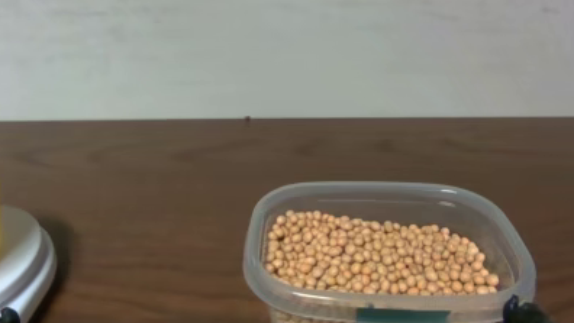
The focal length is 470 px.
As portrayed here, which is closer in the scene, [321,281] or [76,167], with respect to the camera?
[321,281]

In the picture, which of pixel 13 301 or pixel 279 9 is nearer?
pixel 13 301

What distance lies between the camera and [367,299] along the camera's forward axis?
0.238 meters

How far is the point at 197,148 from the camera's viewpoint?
55.2cm

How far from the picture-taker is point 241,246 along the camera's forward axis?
390 mm

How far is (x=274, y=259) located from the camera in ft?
0.950

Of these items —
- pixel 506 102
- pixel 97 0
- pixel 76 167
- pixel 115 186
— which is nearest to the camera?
pixel 115 186

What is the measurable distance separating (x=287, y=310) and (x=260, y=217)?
76 millimetres

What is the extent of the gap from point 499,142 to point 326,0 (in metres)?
0.256

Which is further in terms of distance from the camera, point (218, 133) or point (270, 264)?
point (218, 133)

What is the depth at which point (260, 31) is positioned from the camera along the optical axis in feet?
1.875

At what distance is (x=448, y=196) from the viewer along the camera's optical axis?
0.324 meters

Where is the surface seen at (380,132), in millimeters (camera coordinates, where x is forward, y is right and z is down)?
(587, 113, -35)

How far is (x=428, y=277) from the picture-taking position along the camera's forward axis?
0.285 meters

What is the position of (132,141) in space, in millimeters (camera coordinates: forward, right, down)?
(574, -192, -25)

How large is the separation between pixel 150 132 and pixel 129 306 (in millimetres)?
308

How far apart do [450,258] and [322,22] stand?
354mm

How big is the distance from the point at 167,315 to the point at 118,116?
37.7cm

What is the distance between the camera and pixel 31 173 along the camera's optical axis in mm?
506

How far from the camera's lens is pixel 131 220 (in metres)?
0.423

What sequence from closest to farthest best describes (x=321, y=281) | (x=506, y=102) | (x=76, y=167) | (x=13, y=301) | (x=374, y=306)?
(x=374, y=306), (x=321, y=281), (x=13, y=301), (x=76, y=167), (x=506, y=102)

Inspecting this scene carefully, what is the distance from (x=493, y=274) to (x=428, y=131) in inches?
12.70

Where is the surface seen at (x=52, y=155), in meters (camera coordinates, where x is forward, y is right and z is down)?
(0.541, -0.278, -0.007)
